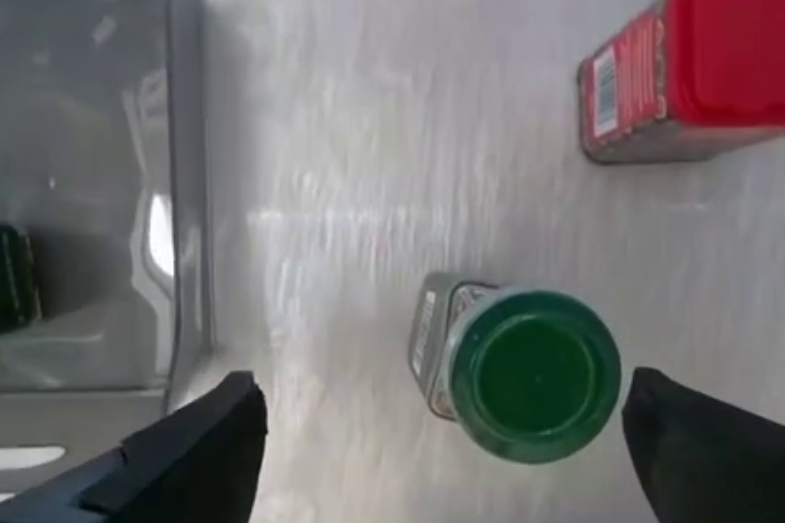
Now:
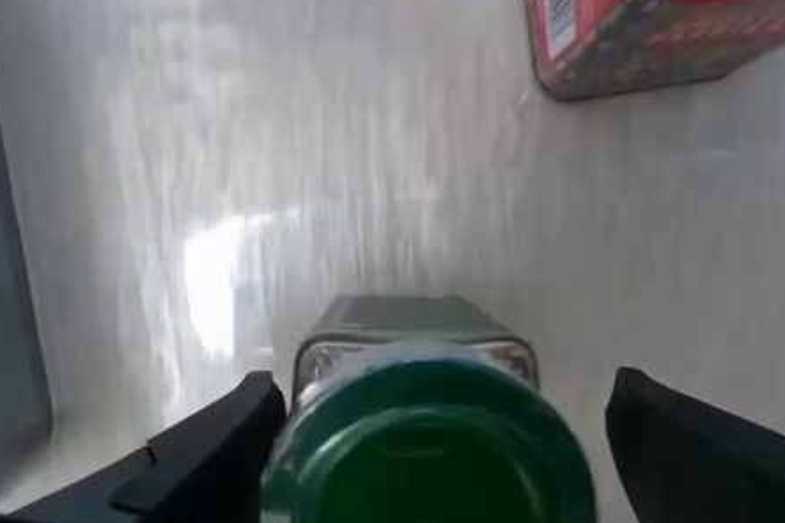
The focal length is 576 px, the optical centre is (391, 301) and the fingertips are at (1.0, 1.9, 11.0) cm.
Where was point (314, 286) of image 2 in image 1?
[411, 266]
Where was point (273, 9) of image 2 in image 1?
[403, 73]
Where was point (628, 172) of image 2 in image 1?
[637, 215]
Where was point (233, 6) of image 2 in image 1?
[376, 73]
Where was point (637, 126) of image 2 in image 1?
[646, 184]
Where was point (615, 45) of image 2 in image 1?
[643, 137]
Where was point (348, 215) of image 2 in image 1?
[440, 221]
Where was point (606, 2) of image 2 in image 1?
[641, 114]
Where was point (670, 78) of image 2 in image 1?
[672, 158]
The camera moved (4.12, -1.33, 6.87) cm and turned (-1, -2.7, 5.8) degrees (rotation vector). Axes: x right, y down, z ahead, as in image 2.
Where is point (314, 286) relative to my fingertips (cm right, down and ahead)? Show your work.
Match in image 1: (411, 266)
Lens distortion: small
Corrected for the turn = (411, 266) rotated by (1, 2.7, -5.8) degrees = (434, 253)
Parallax in x = 434 - 314 = 120 px
Pixels from centre = 434 - 391 = 43 px
Depth = (focal length × move right - pixels from centre × move ahead) / parallax = (576 × 4.12 - 43 × 6.87) / 120 = (2373.12 - 295.41) / 120 = 2077.71 / 120 = 17.3 cm
Right of the camera = (x - centre x) × depth / focal length = (314 - 391) × 17.3 / 576 = -2.3 cm
Down from the camera = (y - centre y) × depth / focal length = (286 - 301) × 17.3 / 576 = -0.5 cm
Offset = (right, down, depth) - fingertips = (-2.3, -0.5, 17.3) - (1.0, 1.9, 11.0) = (-3.3, -2.4, 6.3) cm
Is that point where the fingertips would close? no
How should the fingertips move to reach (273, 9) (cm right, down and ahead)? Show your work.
Match in image 1: (403, 73)
Lens distortion: small
Corrected for the turn = (403, 73) rotated by (1, 2.7, -5.8) degrees = (407, 60)
Parallax in x = 407 - 273 = 134 px
Pixels from centre = 407 - 391 = 16 px
Depth = (focal length × move right - pixels from centre × move ahead) / parallax = (576 × 4.12 - 16 × 6.87) / 134 = (2373.12 - 109.92) / 134 = 2263.2 / 134 = 16.9 cm
Right of the camera = (x - centre x) × depth / focal length = (273 - 391) × 16.9 / 576 = -3.5 cm
Down from the camera = (y - centre y) × depth / focal length = (9 - 301) × 16.9 / 576 = -8.6 cm
Offset = (right, down, depth) - fingertips = (-3.5, -8.6, 16.9) - (1.0, 1.9, 11.0) = (-4.5, -10.5, 5.9) cm
Is that point where the fingertips would close? no
